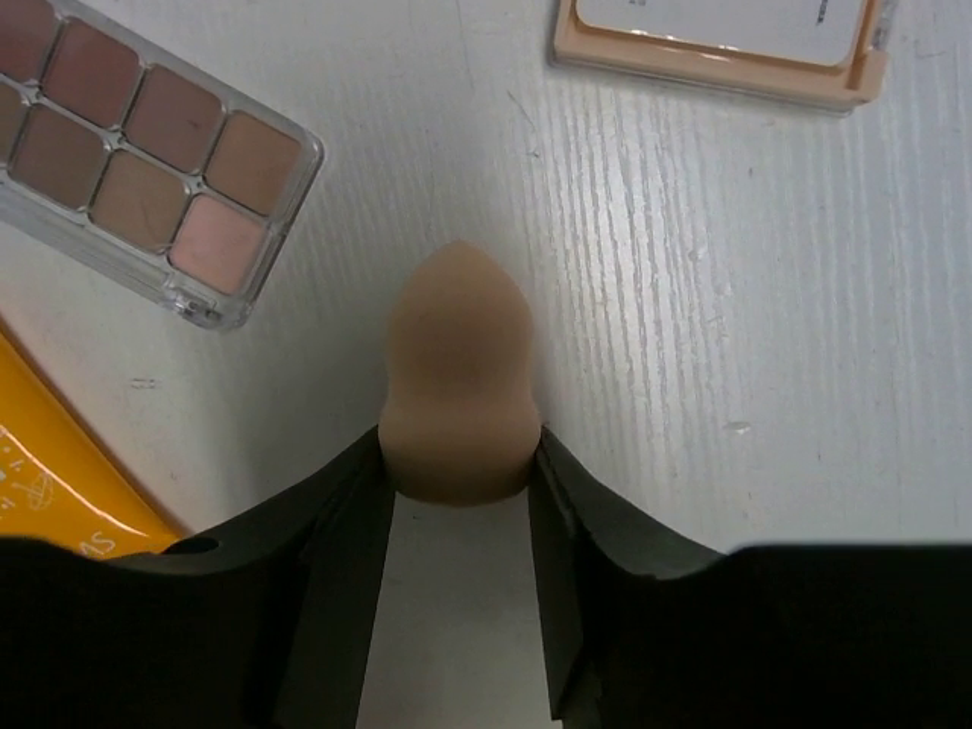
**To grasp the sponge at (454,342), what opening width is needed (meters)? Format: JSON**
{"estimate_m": 0.031}

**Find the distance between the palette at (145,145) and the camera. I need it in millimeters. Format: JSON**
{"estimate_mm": 137}

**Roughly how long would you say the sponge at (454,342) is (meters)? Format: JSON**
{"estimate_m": 0.057}

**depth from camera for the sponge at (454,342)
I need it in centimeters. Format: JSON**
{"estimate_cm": 12.0}

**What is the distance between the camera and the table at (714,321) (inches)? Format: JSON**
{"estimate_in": 5.7}

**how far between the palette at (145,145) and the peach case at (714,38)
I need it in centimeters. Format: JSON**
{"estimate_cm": 13.0}

